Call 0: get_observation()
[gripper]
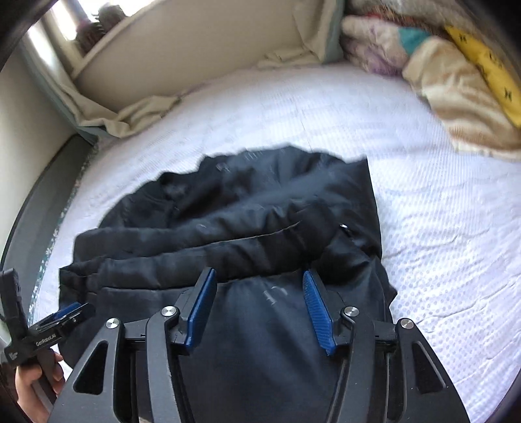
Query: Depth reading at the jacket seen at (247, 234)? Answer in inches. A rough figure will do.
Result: It's roughly 6 inches from the lens.
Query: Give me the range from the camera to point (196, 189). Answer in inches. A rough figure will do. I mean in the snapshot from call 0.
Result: I'd estimate 12 inches.
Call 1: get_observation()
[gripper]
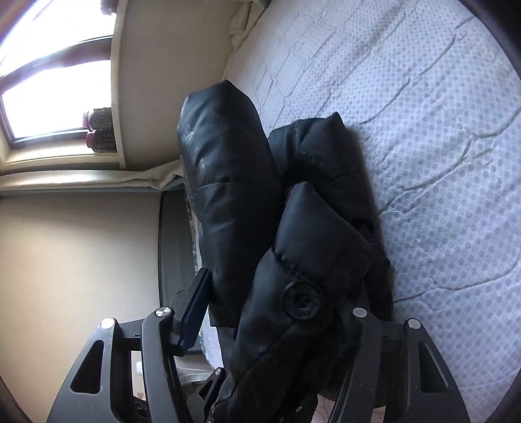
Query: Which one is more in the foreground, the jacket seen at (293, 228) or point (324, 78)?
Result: I'd say the jacket seen at (293, 228).
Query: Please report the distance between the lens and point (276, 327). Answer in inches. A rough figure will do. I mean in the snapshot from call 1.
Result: The depth is 3 inches.
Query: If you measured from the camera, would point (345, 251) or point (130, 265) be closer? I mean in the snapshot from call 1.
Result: point (345, 251)
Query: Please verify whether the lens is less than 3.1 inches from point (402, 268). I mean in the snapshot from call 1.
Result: no
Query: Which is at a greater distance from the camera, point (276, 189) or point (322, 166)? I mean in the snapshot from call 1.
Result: Probably point (322, 166).
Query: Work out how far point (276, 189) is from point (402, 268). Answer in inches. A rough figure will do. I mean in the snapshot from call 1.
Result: They're about 4 inches apart.
